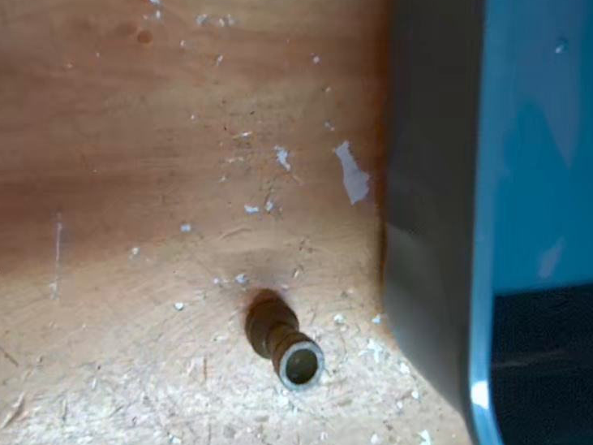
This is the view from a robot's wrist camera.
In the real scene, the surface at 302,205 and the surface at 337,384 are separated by 6 cm, point to point.
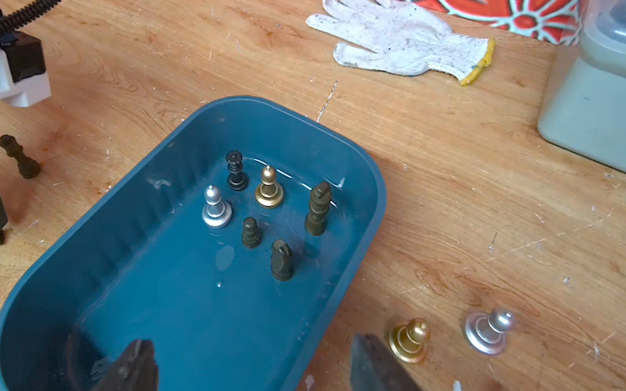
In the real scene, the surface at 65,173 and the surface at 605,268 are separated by 46 cm, point to point.
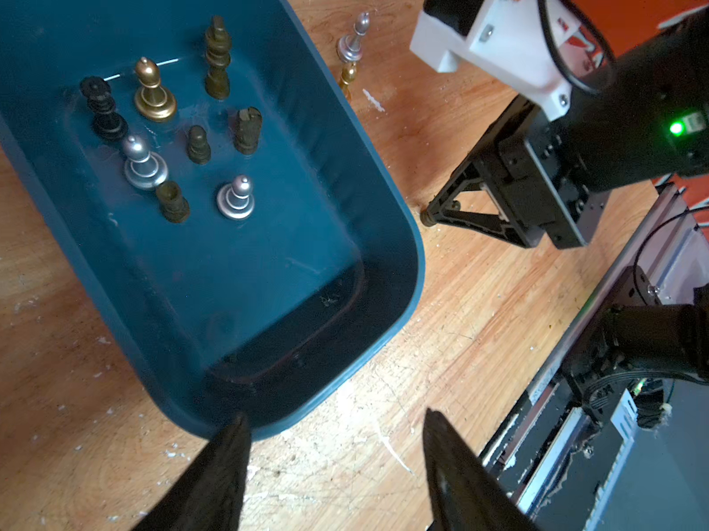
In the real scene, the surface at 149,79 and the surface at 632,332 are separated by 48 cm, point to point.
